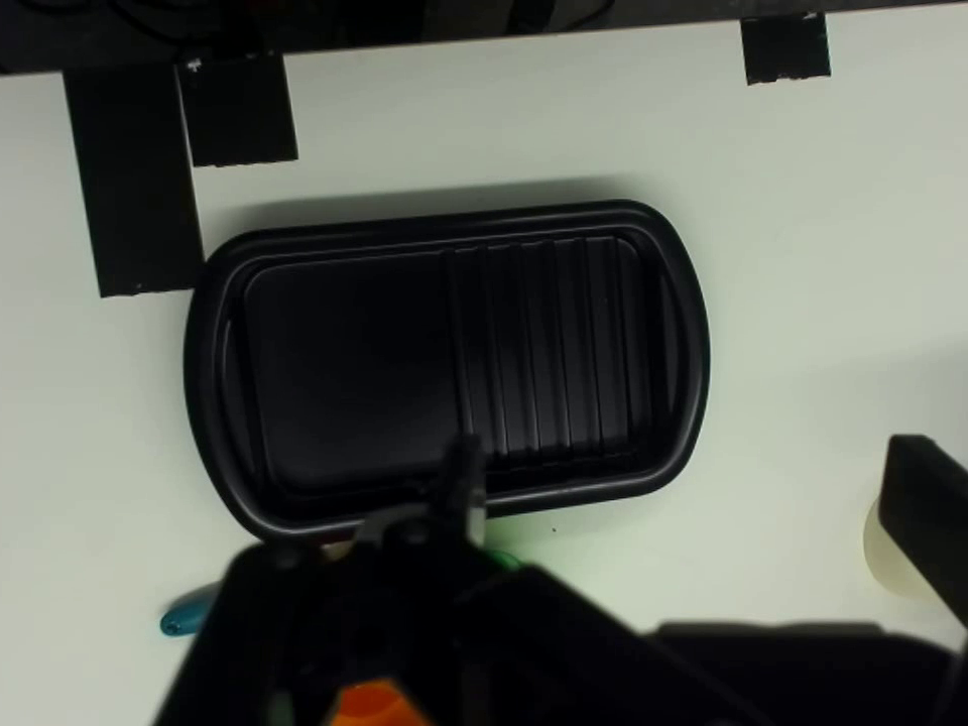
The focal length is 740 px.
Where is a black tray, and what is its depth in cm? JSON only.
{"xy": [353, 364], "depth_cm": 37.9}
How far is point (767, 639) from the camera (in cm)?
9.5
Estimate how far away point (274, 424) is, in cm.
37.6
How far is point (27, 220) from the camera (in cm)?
34.7
